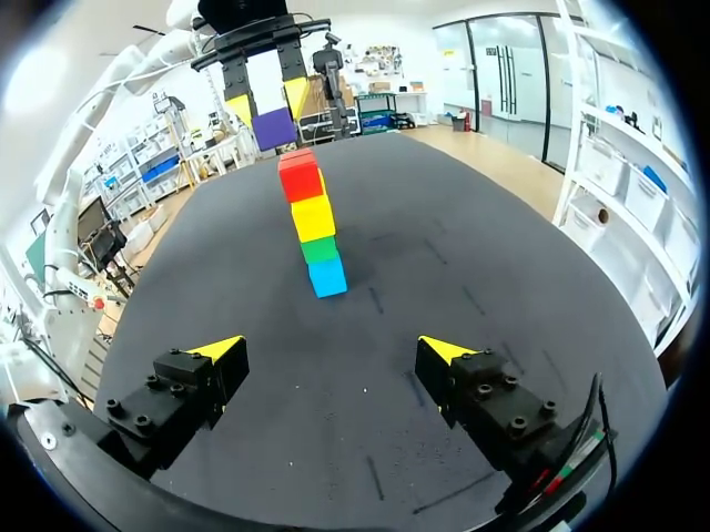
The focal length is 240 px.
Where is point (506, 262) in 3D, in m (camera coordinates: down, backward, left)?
(0.005, -0.211, -0.184)

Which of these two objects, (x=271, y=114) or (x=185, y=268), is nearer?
(x=271, y=114)

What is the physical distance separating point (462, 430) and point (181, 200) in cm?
417.9

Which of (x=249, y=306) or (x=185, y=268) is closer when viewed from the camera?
(x=249, y=306)

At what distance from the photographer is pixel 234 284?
259 mm

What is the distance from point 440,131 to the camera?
3.52 meters

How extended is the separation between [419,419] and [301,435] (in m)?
0.08

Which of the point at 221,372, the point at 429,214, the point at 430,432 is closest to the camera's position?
the point at 221,372

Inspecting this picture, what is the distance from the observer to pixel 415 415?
0.13 m

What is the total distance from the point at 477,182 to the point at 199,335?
477mm

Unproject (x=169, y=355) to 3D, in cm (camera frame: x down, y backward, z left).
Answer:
(3.5, -6.2, 6.1)

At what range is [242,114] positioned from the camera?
161 millimetres

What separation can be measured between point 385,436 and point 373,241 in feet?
0.68

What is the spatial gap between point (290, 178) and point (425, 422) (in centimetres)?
20.5

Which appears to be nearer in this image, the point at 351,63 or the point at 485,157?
the point at 485,157

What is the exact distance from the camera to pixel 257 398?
153 millimetres

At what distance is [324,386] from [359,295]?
0.09 metres

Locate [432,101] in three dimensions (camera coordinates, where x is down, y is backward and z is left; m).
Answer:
(-3.281, -3.831, -1.940)

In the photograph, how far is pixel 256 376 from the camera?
168mm

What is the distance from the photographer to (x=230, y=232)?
357 millimetres

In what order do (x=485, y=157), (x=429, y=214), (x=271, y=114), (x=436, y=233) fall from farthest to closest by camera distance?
(x=485, y=157) → (x=429, y=214) → (x=436, y=233) → (x=271, y=114)

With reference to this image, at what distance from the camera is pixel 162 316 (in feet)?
0.77

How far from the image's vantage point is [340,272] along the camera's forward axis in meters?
0.21
